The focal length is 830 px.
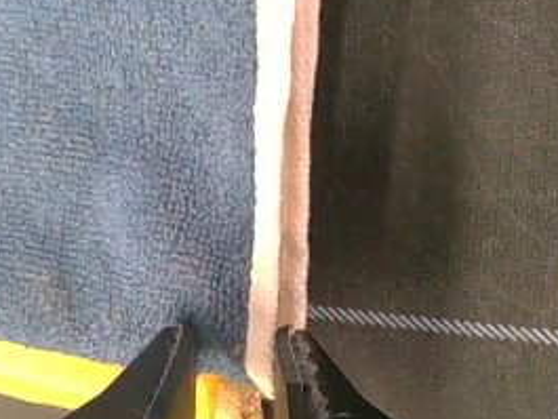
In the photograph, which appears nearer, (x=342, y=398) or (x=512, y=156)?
(x=342, y=398)

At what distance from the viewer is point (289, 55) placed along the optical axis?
142 millimetres

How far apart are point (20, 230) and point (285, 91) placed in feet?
0.197

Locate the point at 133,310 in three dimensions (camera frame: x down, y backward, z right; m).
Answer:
(0.020, -0.157, -0.028)

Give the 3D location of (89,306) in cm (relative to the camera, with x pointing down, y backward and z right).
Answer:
(1.9, -16.0, -3.7)

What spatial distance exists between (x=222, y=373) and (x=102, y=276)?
0.030m

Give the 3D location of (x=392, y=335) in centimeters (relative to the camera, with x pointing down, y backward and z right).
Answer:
(2.5, -16.2, 2.2)

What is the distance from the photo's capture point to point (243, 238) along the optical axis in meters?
0.149

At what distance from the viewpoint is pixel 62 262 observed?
0.159 metres

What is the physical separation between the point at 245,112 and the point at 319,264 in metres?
0.036

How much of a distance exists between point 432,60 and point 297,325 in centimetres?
5.4

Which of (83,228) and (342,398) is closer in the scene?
(342,398)

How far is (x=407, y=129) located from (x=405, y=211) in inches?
0.60

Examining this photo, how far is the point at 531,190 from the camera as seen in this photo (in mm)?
150

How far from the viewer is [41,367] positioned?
0.550 feet

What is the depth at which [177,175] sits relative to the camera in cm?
15.0

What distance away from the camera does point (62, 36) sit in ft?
0.495

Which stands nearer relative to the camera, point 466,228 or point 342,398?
point 342,398

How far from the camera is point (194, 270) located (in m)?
0.152

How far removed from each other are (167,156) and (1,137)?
3.4cm

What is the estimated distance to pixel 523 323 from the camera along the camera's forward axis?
154 mm
